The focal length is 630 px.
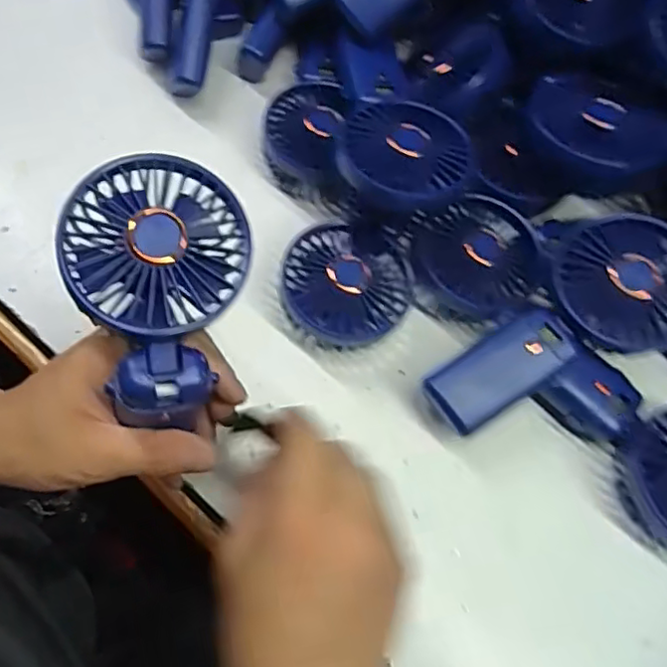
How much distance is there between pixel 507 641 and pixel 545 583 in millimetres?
44

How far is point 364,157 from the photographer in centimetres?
39.7

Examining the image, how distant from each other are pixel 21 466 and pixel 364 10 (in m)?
0.38

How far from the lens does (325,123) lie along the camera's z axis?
17.98 inches

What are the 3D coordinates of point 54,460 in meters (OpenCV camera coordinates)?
(-0.134, 0.060, 0.287)

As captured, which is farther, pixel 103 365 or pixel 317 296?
pixel 317 296

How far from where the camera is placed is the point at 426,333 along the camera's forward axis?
46.4 cm

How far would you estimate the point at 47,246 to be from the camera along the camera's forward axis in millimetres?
431

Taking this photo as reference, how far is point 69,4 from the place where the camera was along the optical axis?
0.51m

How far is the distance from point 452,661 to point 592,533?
12.4 centimetres

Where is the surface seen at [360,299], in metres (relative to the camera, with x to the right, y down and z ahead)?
(0.014, -0.025, 0.420)

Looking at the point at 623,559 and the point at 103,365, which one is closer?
the point at 103,365

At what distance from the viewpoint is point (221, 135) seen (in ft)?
1.59

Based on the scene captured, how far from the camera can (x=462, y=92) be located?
442 mm

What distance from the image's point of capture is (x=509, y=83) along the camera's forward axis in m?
0.47

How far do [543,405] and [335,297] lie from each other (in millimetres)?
154

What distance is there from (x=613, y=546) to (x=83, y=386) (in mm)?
350

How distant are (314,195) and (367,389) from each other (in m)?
0.15

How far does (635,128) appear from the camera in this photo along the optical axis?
0.43 metres

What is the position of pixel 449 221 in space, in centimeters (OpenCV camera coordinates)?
(7.6, -8.0, 44.7)
